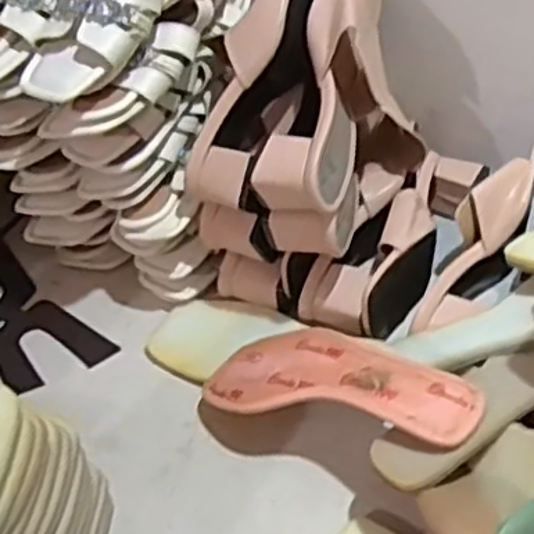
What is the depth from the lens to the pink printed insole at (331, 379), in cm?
61.2
